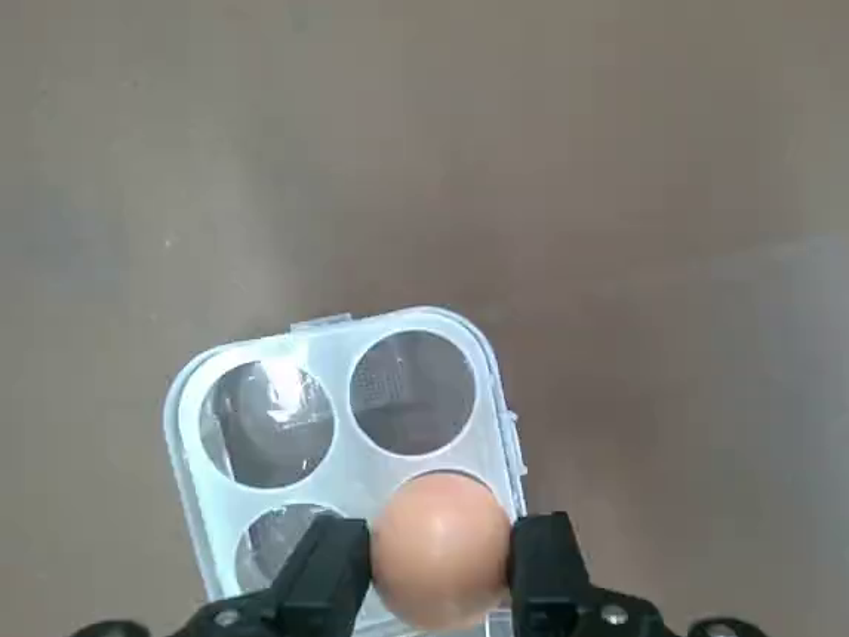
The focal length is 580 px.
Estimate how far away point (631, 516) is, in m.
0.23
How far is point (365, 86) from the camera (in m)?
0.20
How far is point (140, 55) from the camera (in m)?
0.19
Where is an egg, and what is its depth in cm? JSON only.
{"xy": [440, 548], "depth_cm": 12.2}
